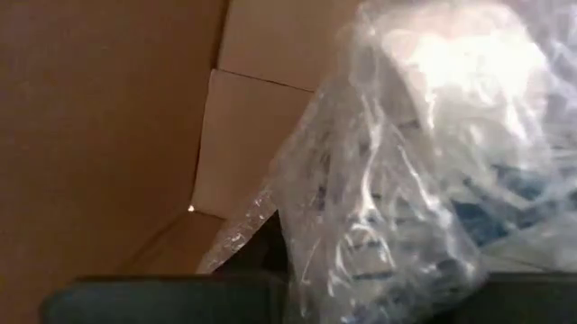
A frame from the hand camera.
Prompt: How much distance separates the camera from the point at x=206, y=310, in centimeters? Leave out the unit.
Response: 3.5

Prompt: Looking at this photo, what's the depth of the point at x=165, y=289, in centimeters? Leave out the unit.
Response: 3.4

Prompt: Between the point at x=221, y=302 and the point at x=237, y=265, how much farther out is the latter, in centimeters? Leave out the unit.
Response: 2.5

Prompt: Based on this photo, what's the distance between the point at x=464, y=292 and the point at x=221, y=302, in centimeters? Leave out the unit.
Response: 3.0

Prompt: Tell me the distance from the viewpoint to the point at x=502, y=280. Use centimeters. Leave out the unit.
Response: 3.5

Prompt: what's the real distance the point at x=477, y=286 to the point at x=502, y=280
Use centimeters. Leave out the unit.
Response: 0.4

